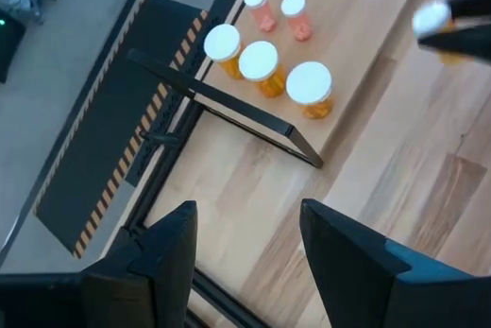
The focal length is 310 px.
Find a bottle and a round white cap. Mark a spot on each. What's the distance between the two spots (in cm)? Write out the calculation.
Bottle: pixel (262, 71), depth: about 33.5 cm
Round white cap: pixel (310, 78), depth: about 31.1 cm
Gap across the image: about 4.8 cm
Depth gap = 33.5 - 31.1 = 2.4 cm
Total distance = sqrt(gap across the image^2 + depth gap^2) = sqrt(4.8^2 + 2.4^2) = 5.4 cm
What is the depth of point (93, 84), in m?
1.824
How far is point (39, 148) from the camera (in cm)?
193.9
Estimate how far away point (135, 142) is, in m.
1.596
